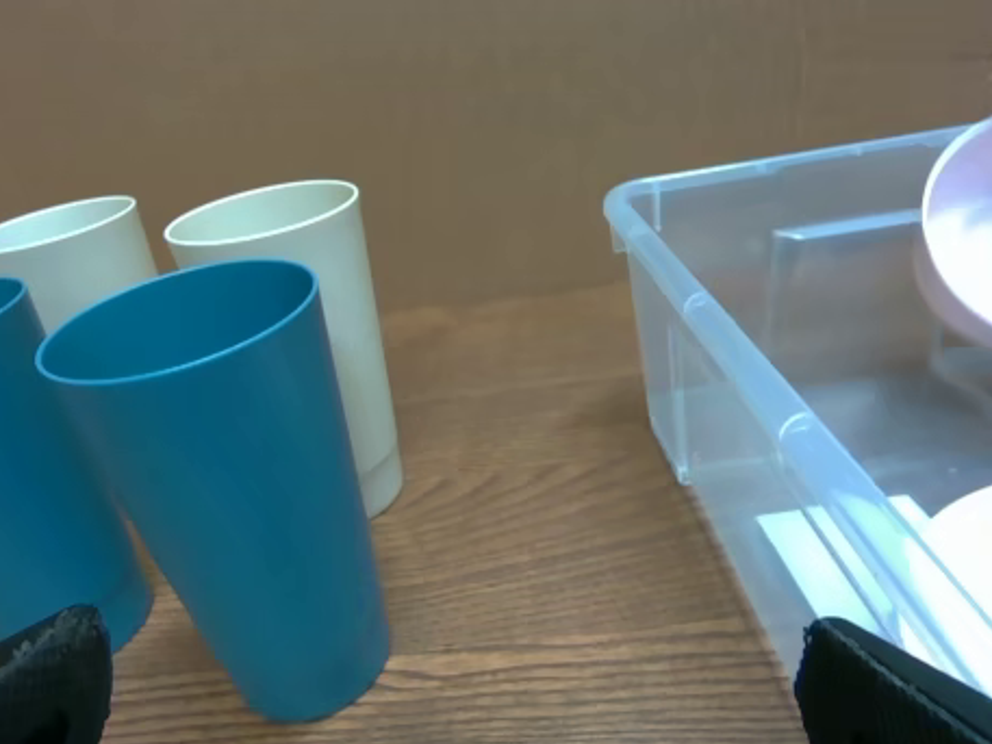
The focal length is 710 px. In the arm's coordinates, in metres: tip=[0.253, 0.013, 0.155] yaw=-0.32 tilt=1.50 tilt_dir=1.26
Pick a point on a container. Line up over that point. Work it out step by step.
Container: pixel (880, 432)
Spot straight below the gripper: below the picture
Error right in the picture ≈ 0.201 m
Error up in the picture ≈ 0.243 m
Picture right, in the arm's axes = (cos(yaw), sin(yaw)) = (cos(-0.32), sin(-0.32)) = (0.949, -0.315)
Picture up, in the arm's axes = (-sin(yaw), cos(yaw)) = (0.315, 0.949)
Move = error right × picture right + error up × picture up = 0.201 × (0.949, -0.315) + 0.243 × (0.315, 0.949) = (0.267, 0.167) m
Target = tip + move = (0.253, 0.013) + (0.267, 0.167) = (0.520, 0.180) m
Distance to move = √(0.267² + 0.167²) = 0.315 m
Lined up to begin with (within 0.02 m)? 0.315 ≥ 0.02, so no
